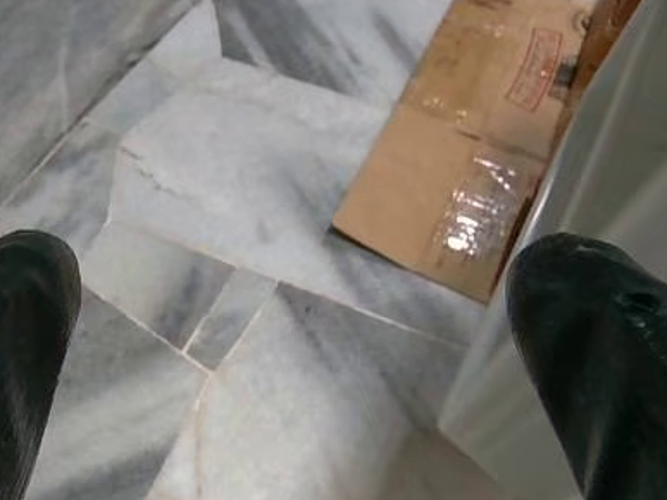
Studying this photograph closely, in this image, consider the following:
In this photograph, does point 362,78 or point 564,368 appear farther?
point 362,78

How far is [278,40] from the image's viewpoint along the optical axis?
1058 millimetres

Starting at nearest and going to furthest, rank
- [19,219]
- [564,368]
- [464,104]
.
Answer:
1. [564,368]
2. [19,219]
3. [464,104]

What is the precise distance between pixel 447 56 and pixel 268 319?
0.515m

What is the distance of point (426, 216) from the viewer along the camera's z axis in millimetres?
911

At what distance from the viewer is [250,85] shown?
1.006 meters

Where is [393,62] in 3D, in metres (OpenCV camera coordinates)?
(0.089, -0.282, 1.057)

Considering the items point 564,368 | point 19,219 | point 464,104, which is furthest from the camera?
point 464,104

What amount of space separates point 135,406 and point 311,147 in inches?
16.48

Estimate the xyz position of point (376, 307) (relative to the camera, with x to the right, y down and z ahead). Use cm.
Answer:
(5.0, 6.8, 84.8)

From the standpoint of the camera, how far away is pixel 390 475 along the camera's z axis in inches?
29.49

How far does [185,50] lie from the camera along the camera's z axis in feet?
3.376

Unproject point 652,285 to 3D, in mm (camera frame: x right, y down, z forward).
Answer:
(35, 4, 82)

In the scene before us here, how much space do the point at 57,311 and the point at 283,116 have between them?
916 mm

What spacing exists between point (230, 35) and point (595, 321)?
1047 millimetres

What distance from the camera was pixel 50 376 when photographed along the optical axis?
0.088m

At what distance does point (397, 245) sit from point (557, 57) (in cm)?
44.1

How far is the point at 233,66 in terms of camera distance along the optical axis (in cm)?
102.1

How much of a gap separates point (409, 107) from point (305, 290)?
32.8cm

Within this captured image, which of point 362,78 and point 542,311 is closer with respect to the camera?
point 542,311

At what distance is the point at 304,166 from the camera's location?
3.087ft

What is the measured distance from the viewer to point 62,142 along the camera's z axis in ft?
3.020

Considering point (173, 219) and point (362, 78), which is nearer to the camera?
point (173, 219)
